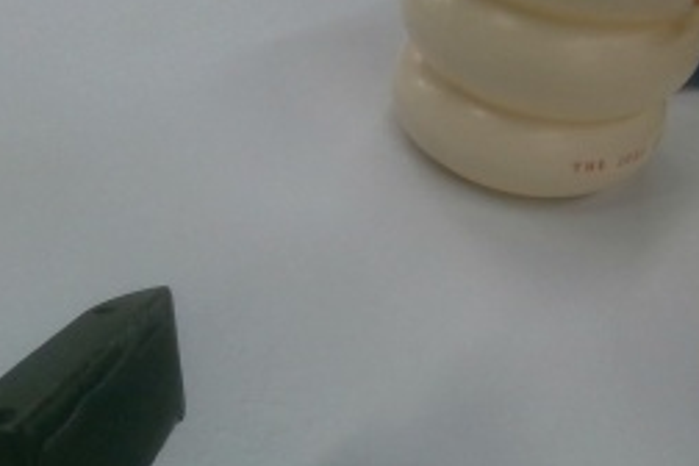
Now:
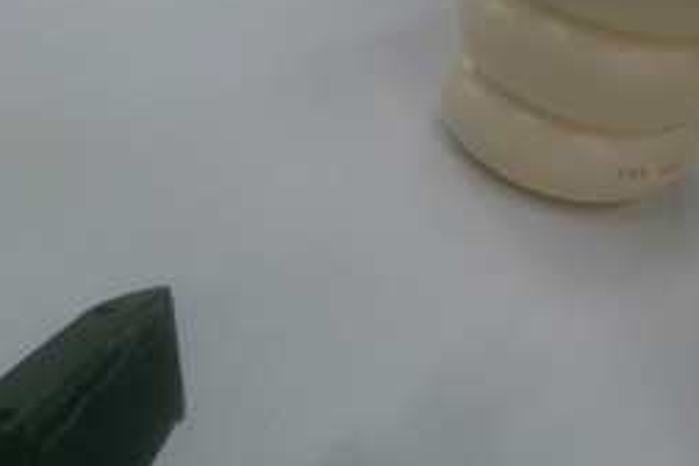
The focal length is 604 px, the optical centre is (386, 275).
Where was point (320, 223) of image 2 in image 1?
[267, 232]
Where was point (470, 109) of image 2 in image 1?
[421, 106]
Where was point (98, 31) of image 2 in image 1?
[37, 42]
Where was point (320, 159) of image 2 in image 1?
[268, 165]
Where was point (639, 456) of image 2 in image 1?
[602, 464]
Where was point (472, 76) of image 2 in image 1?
[422, 71]
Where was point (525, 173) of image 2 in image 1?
[481, 170]
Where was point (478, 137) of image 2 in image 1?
[431, 134]
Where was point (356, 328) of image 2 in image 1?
[303, 343]
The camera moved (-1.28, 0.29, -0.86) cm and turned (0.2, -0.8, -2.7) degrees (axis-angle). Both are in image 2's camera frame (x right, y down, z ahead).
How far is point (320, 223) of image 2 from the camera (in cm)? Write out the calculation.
In image 1: (267, 232)
Lens distortion: small
With the camera's turn undone = (267, 232) rotated by (-0.2, 0.8, 2.7) degrees = (278, 229)
Shift in x = 278 - 320 = -42 px
Pixels from centre = 278 - 386 = -108 px
Depth = (focal length * move right - pixels from centre * move ahead) / shift = (604 * (-1.28) - (-108) * (-0.86)) / (-42) = (-773.12 - 92.88) / (-42) = -866 / (-42) = 20.6 cm
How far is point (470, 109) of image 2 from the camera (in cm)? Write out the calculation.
In image 1: (421, 106)
Lens distortion: small
With the camera's turn undone = (421, 106) rotated by (-0.2, 0.8, 2.7) degrees = (437, 110)
Shift in x = 437 - 470 = -33 px
Pixels from centre = 437 - 386 = 51 px
Depth = (focal length * move right - pixels from centre * move ahead) / shift = (604 * (-1.28) - 51 * (-0.86)) / (-33) = (-773.12 - (-43.86)) / (-33) = -729.26 / (-33) = 22.1 cm
